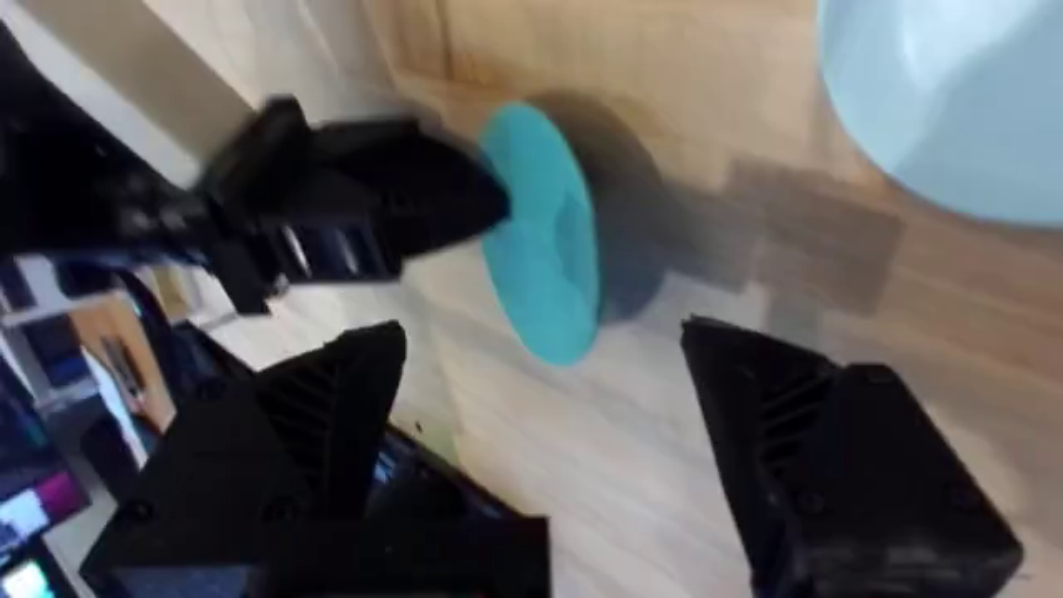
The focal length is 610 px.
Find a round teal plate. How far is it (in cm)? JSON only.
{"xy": [540, 248], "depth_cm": 27.5}
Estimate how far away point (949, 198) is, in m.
0.178
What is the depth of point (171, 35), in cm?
27.0
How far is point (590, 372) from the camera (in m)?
0.325
